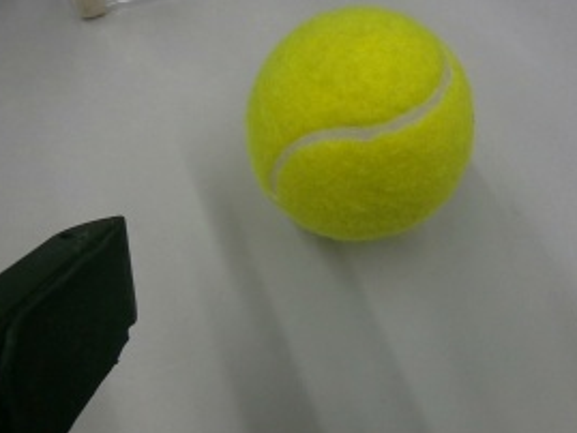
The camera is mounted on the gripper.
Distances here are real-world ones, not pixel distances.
(1) What's the distance between pixel (232, 56) and pixel (61, 359)?
Solution: 14.6 cm.
(2) Along the viewing direction, how far away is pixel (183, 73)?
Solution: 18.3 cm.
(3) Okay, pixel (61, 359) versus pixel (391, 1): which one's closer to the camera?
Solution: Pixel (61, 359).
(4) Which of pixel (442, 251) and pixel (232, 56) is at the front, depth-wise?
Solution: Pixel (442, 251).
